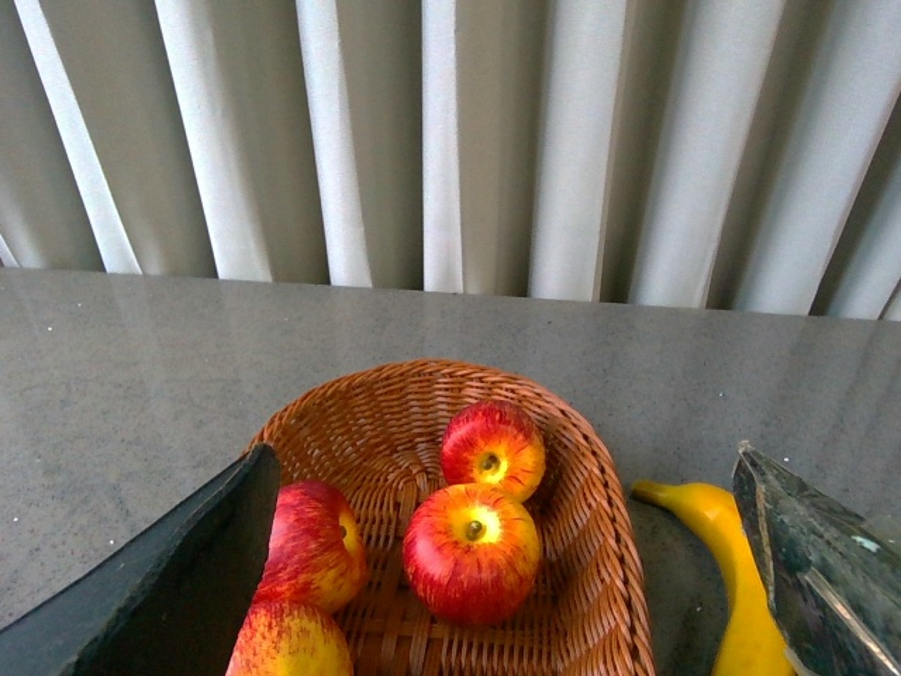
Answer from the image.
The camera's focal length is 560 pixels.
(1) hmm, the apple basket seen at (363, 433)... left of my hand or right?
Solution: Left
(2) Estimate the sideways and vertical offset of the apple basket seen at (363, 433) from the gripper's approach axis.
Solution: Left: 73 millimetres, then down: 200 millimetres
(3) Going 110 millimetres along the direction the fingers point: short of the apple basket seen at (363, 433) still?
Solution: Yes
